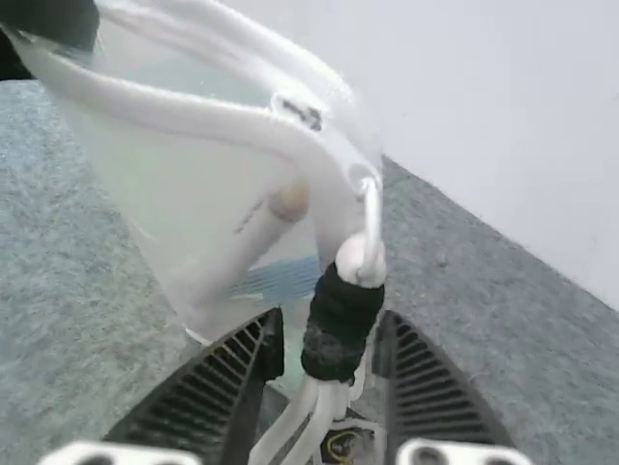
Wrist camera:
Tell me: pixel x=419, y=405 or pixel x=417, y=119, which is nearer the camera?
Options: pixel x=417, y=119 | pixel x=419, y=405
pixel x=419, y=405
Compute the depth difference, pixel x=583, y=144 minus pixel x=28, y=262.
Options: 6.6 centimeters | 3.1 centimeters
6.6 centimeters
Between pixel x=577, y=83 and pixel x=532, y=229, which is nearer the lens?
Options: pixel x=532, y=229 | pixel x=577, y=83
pixel x=577, y=83
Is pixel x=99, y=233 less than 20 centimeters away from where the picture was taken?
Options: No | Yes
No
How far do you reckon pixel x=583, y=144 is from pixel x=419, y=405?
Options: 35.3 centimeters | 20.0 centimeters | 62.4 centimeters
35.3 centimeters
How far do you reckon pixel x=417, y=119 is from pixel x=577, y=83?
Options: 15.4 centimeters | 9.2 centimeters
15.4 centimeters
